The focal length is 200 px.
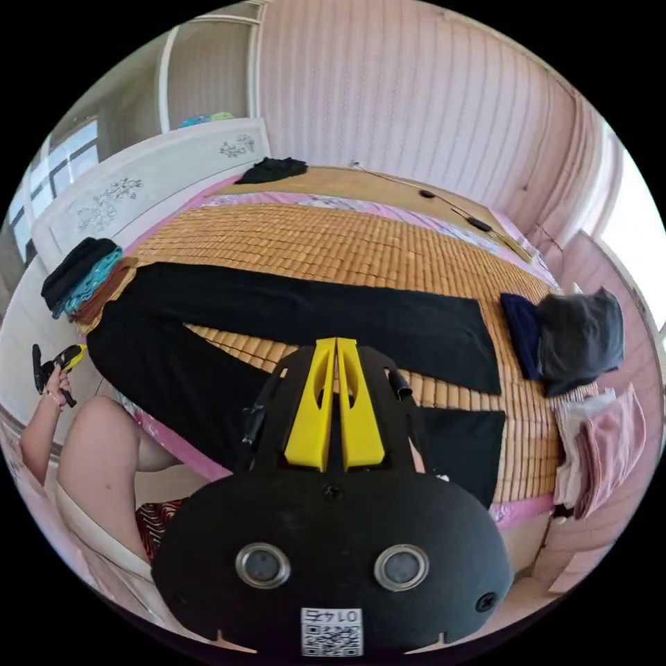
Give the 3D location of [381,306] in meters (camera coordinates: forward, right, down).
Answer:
(0.380, 0.094, -0.066)

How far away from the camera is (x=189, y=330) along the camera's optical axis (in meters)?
0.33

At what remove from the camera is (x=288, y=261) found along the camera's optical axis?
462 millimetres

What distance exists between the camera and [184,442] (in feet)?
0.76

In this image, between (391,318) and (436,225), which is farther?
(436,225)

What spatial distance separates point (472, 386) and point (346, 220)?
615mm

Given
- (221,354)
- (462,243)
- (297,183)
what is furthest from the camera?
(297,183)

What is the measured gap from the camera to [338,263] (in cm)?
46.1

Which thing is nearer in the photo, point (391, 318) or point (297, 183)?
point (391, 318)

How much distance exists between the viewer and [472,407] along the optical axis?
26.9 centimetres

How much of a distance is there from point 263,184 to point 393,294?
3.751ft

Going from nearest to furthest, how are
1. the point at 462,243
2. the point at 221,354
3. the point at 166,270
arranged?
the point at 221,354
the point at 166,270
the point at 462,243

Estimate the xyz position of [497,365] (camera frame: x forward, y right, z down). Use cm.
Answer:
(31.3, 33.3, 5.1)

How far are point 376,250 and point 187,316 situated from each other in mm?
495

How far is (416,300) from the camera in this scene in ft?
1.30

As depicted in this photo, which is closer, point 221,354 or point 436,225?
point 221,354

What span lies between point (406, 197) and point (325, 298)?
0.91 metres

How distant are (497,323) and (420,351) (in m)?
0.26

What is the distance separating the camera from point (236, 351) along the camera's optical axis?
0.32m

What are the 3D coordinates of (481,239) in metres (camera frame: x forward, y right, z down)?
(0.646, 0.645, -0.440)

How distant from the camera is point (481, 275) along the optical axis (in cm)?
48.3

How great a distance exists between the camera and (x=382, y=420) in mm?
70

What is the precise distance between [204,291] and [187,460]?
353 millimetres
